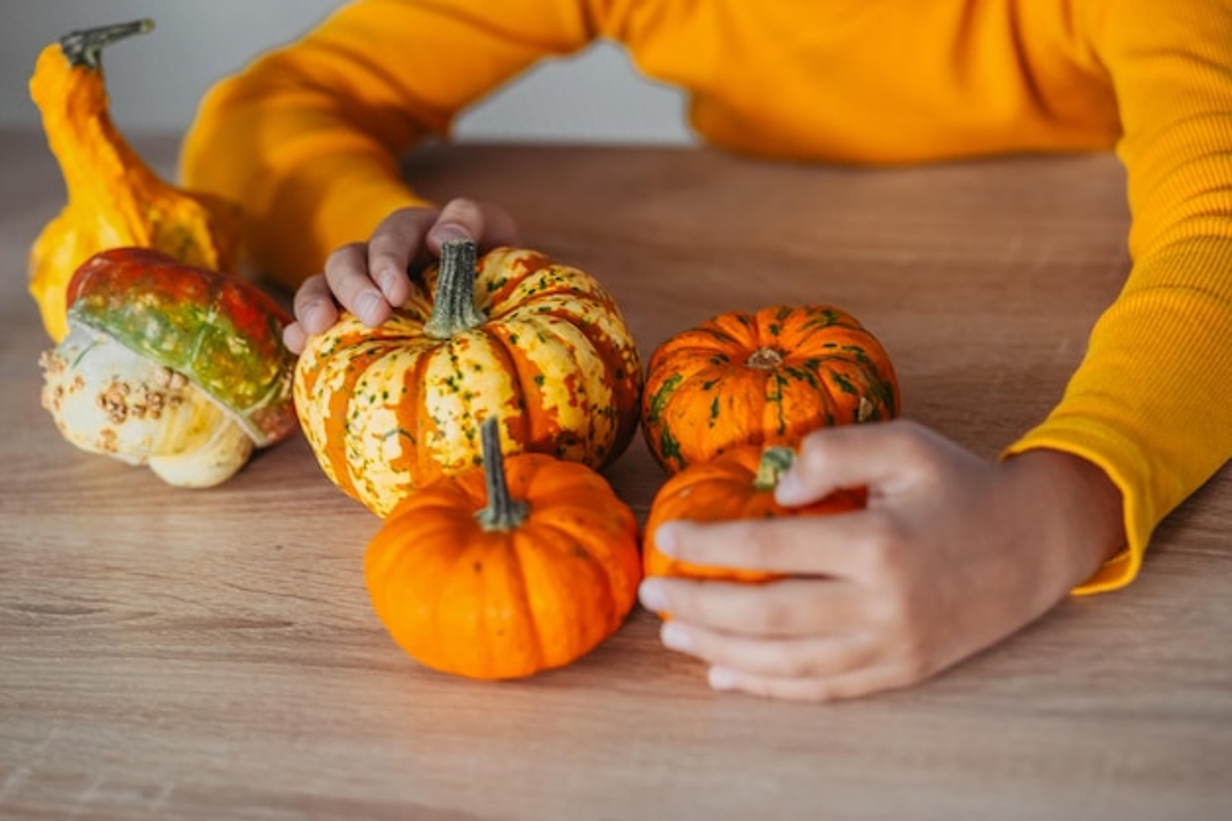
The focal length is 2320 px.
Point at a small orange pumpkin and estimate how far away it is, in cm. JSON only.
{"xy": [504, 566], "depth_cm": 68.6}
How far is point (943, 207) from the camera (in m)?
1.011
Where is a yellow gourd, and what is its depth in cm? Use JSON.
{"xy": [109, 182], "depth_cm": 89.6}
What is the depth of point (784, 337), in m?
0.769
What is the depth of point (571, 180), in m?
1.104
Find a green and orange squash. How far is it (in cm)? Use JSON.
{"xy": [762, 382], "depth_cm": 74.1}
